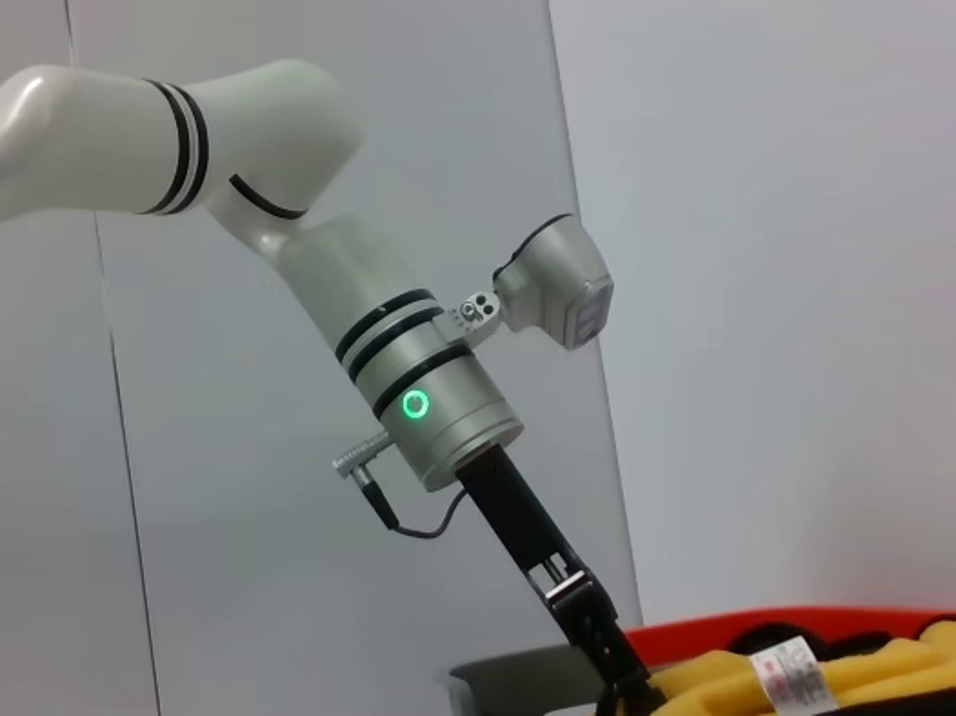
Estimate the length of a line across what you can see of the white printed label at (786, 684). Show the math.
Physical size ≈ 2.4 cm
Endpoints: (766, 694), (821, 670)
Apparent size = √((821 - 766)² + (694 - 670)²) = 60 px
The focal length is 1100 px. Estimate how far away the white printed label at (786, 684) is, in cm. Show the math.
Depth = focal length · physical size / apparent size = 1100 · 2.4 / 60 = 44.0 cm
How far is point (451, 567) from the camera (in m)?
0.858
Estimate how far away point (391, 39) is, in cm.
88.8
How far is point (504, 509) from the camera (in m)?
0.536
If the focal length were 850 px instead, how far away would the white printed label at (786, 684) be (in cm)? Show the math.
Depth = focal length · physical size / apparent size = 850 · 2.4 / 60 = 34.0 cm
